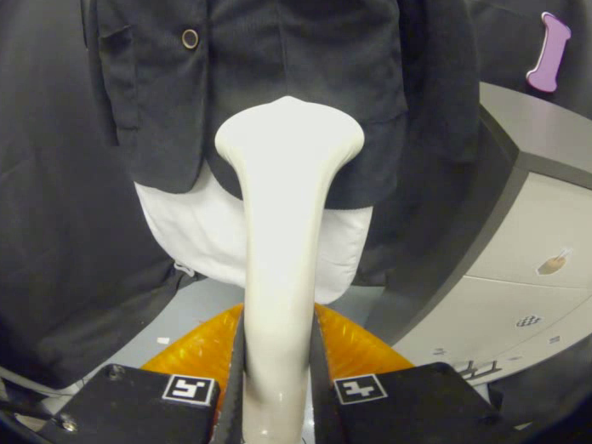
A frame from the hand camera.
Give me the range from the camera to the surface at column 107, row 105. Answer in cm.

28.3 cm.

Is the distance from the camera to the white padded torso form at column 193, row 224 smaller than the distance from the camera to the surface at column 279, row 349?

No.

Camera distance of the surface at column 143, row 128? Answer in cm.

27.2 cm.

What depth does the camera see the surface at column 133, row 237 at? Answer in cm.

106.6 cm.

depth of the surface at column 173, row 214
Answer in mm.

363 mm.

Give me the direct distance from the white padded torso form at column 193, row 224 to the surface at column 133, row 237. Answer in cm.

91.9 cm.

